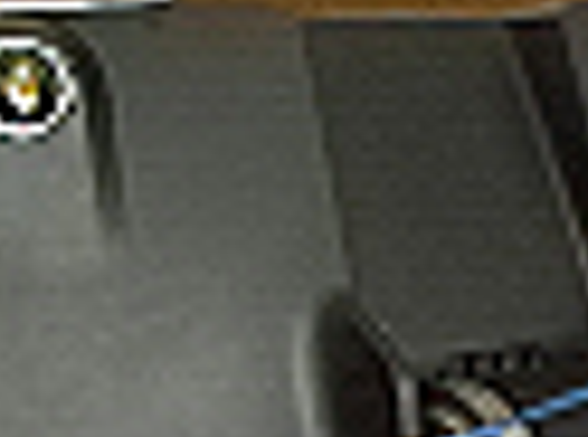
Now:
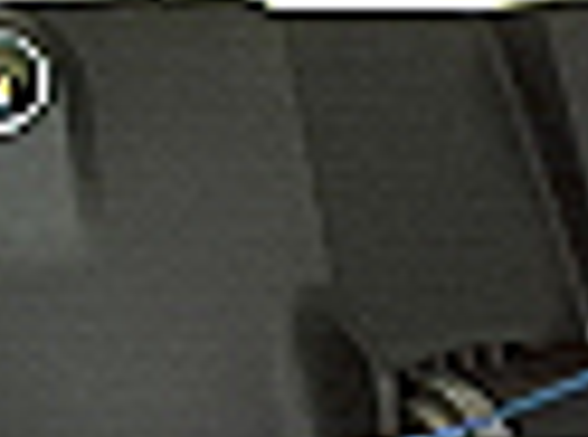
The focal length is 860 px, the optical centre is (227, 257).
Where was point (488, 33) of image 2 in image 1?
[507, 40]
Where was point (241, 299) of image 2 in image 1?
[260, 305]
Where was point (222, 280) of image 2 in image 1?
[242, 286]
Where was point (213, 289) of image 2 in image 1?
[232, 295]
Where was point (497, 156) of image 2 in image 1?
[516, 163]
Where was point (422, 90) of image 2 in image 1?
[440, 96]
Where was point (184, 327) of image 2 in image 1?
[204, 332]
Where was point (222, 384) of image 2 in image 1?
[241, 389]
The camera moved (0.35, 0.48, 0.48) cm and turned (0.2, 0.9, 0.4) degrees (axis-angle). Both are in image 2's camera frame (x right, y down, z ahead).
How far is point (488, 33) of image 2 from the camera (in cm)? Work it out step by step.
Same point in image 1: (507, 40)
Lens distortion: small
Without the rotation = (507, 40) rotated by (-0.2, -0.9, -0.4) degrees = (490, 42)
Disparity in y = 42 − 33 = 9 px, too small to triangulate
Estimated depth ≈ 60.9 cm
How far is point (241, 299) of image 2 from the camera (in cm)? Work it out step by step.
Same point in image 1: (260, 305)
Lens distortion: small
Without the rotation = (260, 305) rotated by (-0.2, -0.9, -0.4) degrees = (247, 308)
Disparity in y = 308 − 299 = 9 px, too small to triangulate
Estimated depth ≈ 46.2 cm
